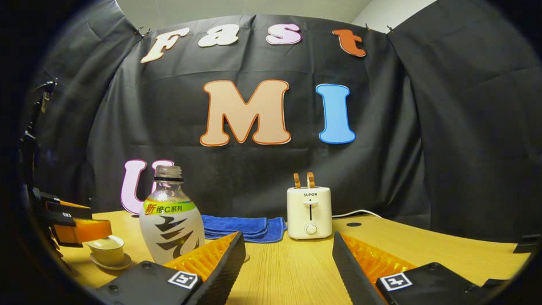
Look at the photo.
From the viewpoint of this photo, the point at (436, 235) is 10.8 inches away.
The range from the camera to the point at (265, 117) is 28.8 inches.
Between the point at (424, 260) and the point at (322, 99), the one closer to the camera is the point at (424, 260).
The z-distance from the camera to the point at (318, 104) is 29.2 inches.
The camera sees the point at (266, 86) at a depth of 29.7 inches.
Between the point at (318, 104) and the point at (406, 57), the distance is 26.9 inches.
